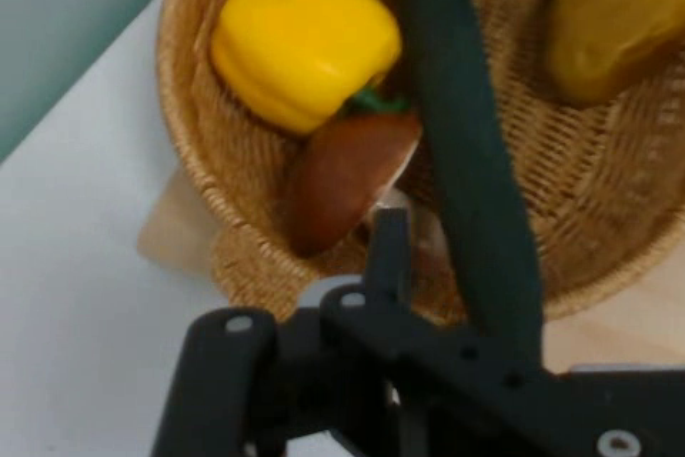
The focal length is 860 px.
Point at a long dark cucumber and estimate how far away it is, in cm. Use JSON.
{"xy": [465, 133], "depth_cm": 37.4}
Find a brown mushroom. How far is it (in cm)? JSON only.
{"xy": [344, 174], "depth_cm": 36.6}
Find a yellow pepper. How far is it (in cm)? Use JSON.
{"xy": [298, 39], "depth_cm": 38.1}
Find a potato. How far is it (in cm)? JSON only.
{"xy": [620, 23], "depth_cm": 42.3}
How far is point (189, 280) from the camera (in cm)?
42.3
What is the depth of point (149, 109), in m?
0.460
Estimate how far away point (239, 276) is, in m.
0.306
